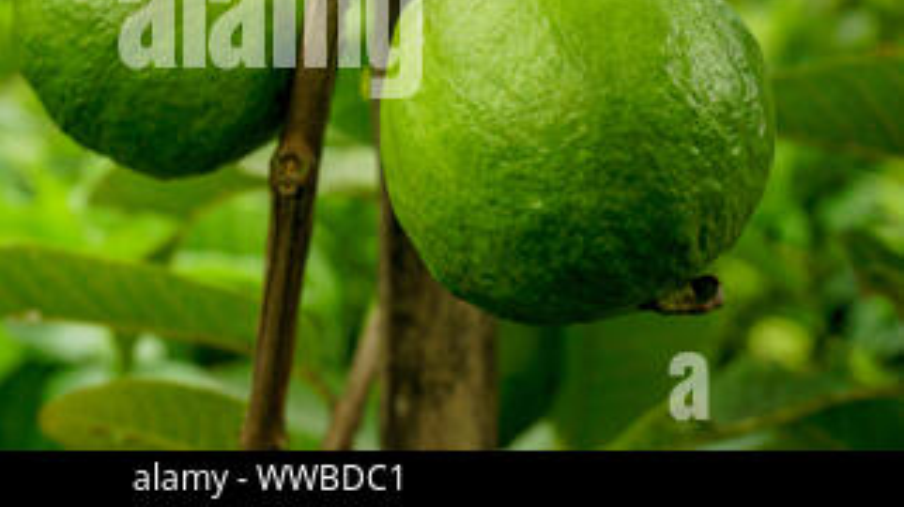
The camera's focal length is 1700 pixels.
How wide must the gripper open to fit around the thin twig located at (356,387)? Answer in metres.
0.006 m.
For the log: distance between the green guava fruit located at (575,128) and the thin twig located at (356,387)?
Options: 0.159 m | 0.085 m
0.159 m
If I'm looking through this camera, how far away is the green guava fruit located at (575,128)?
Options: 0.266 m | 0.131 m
0.266 m
